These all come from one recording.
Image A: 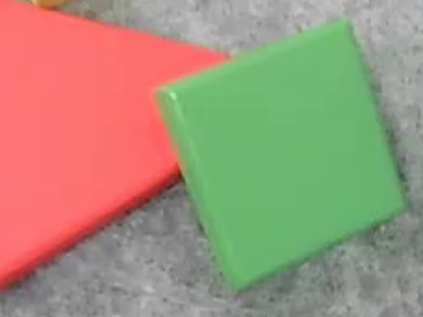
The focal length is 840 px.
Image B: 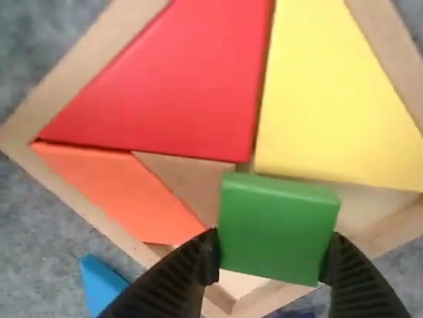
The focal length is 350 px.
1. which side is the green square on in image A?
right
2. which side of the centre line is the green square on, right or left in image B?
right
